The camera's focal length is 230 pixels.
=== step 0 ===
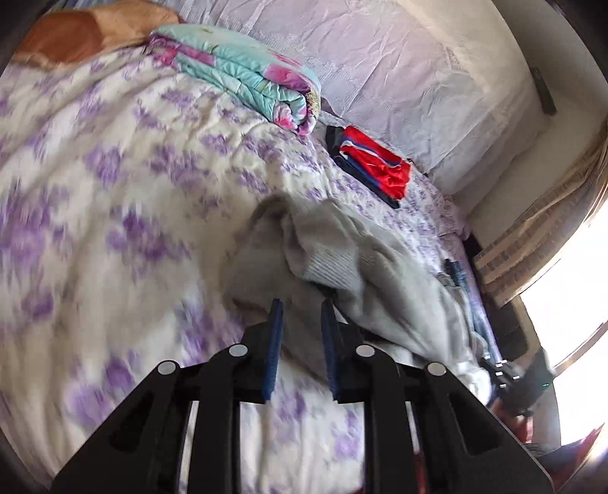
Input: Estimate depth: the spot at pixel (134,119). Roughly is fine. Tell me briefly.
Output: I'd estimate 17cm.
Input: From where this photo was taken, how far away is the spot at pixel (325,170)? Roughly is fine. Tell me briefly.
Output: I'd say 46cm.
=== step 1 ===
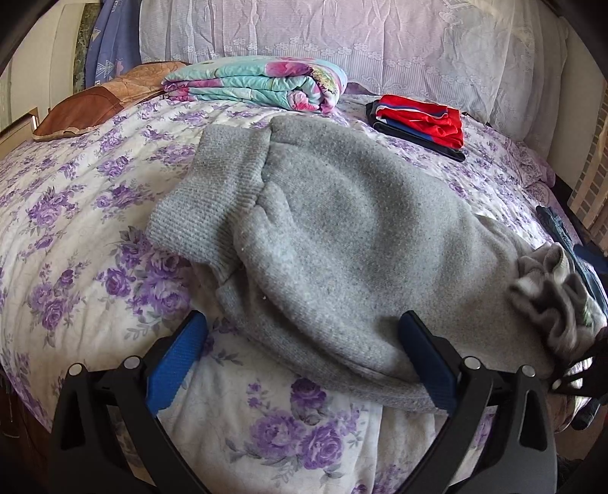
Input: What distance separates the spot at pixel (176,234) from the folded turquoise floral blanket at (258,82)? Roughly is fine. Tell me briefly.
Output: approx 49cm
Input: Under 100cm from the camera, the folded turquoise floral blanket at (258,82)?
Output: yes
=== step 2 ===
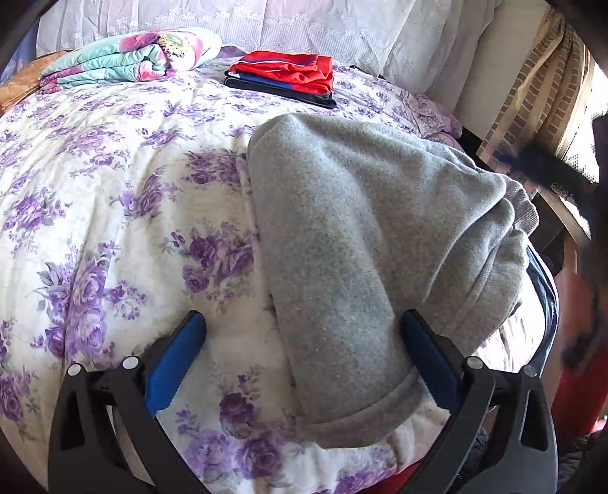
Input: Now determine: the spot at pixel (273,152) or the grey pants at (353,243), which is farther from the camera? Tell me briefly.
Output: Looks like the spot at pixel (273,152).
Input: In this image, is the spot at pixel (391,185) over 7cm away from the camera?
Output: yes
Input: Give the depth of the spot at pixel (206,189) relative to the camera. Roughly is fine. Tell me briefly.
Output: The depth is 16cm.
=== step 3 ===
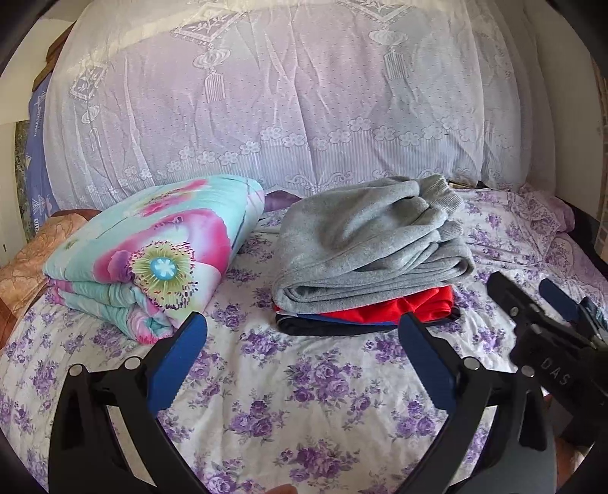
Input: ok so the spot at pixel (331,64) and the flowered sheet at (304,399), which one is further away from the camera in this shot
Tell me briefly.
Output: The spot at pixel (331,64), it's more distant.
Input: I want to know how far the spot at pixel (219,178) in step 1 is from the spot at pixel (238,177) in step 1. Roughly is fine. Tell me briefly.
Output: Around 1cm.
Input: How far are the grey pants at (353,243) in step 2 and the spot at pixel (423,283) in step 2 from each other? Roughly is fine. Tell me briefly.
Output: Looks like 4cm.
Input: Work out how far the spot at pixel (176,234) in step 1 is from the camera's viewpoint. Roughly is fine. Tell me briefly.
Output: It's about 9cm away.
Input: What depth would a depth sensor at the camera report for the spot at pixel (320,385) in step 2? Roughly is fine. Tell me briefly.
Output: I'd say 8cm.
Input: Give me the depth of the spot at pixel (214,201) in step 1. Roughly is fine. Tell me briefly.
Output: The camera is 9cm from the spot at pixel (214,201) in step 1.
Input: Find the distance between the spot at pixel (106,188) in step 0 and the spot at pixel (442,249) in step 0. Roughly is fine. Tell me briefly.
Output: Just about 102cm.
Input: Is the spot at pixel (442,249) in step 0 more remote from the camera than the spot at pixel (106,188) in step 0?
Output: yes
